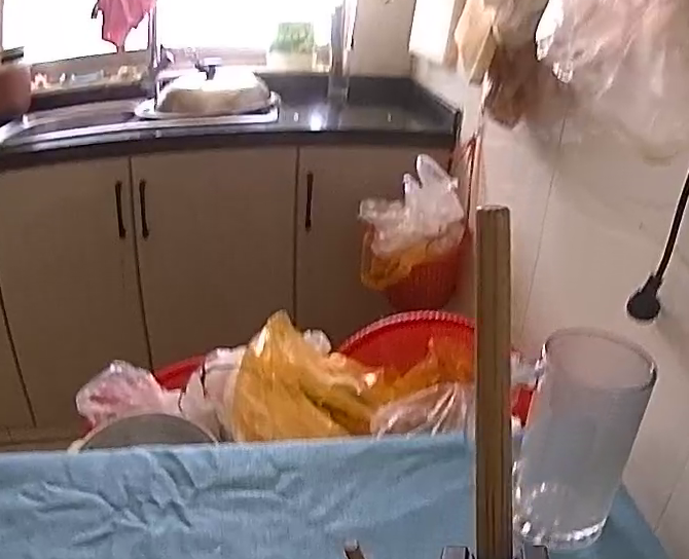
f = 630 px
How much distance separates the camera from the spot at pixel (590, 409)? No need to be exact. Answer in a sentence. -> From the viewpoint of this photo, the spot at pixel (590, 409) is 38 centimetres away.
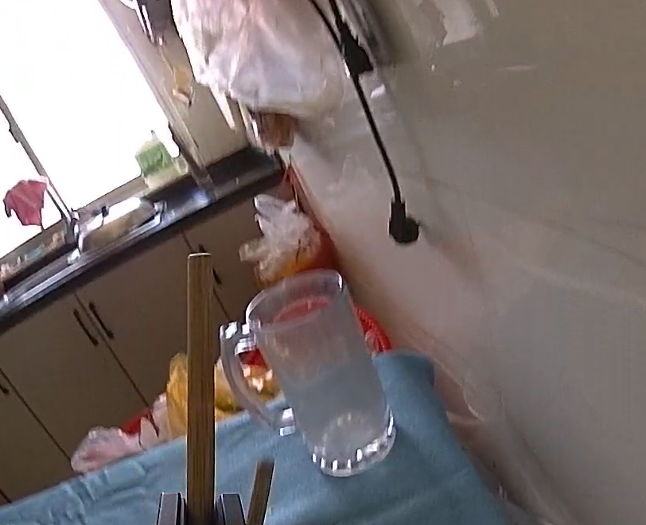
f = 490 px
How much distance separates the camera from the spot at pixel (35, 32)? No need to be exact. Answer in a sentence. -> From the viewpoint of this photo, the spot at pixel (35, 32) is 160 centimetres away.
